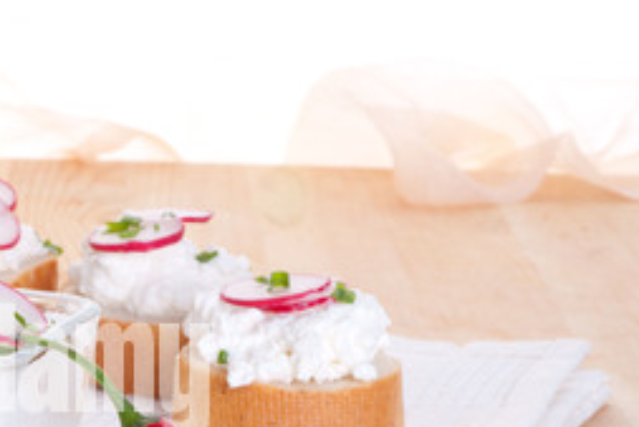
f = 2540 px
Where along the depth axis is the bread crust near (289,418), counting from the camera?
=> ~64.2 cm
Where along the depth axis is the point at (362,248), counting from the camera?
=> ~86.3 cm
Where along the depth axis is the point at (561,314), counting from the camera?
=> ~78.8 cm
